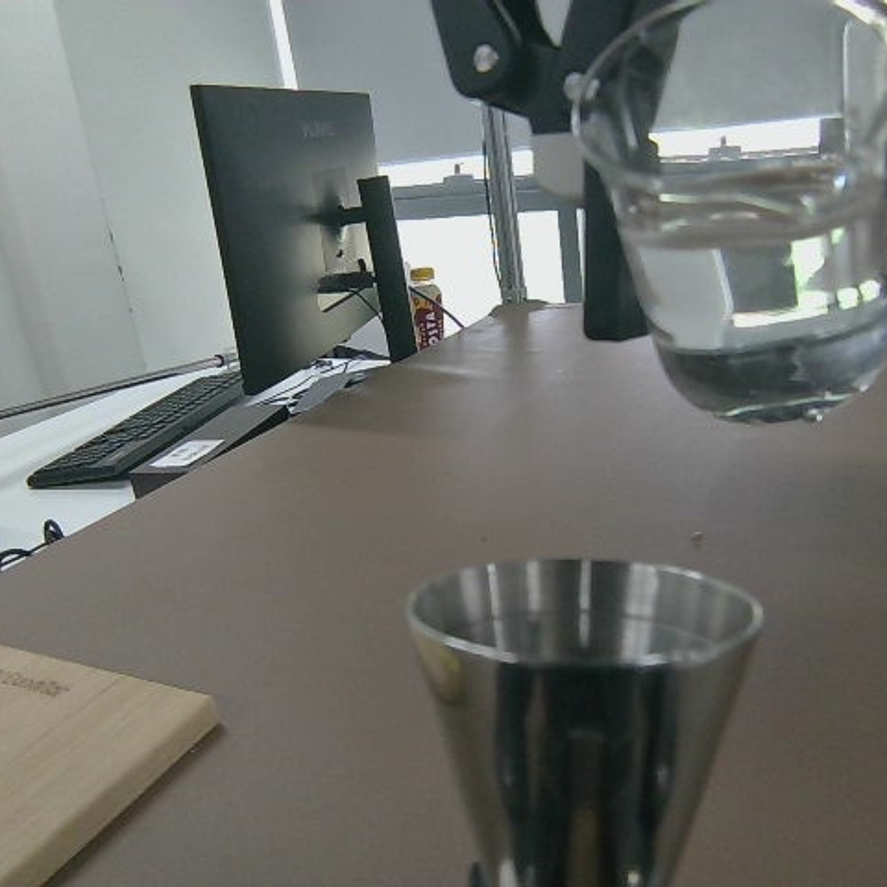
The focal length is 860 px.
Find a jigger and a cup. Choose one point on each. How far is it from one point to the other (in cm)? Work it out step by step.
Jigger: pixel (583, 679), depth: about 11.6 cm
Cup: pixel (740, 124), depth: about 13.2 cm
Offset in the image plane: about 8.5 cm
Depth offset = 13.2 - 11.6 = 1.6 cm
Distance = sqrt(offset in the image plane^2 + depth offset^2) = sqrt(8.5^2 + 1.6^2) = 8.6 cm
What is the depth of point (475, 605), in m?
0.155
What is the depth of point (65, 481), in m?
1.101
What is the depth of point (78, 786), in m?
0.389
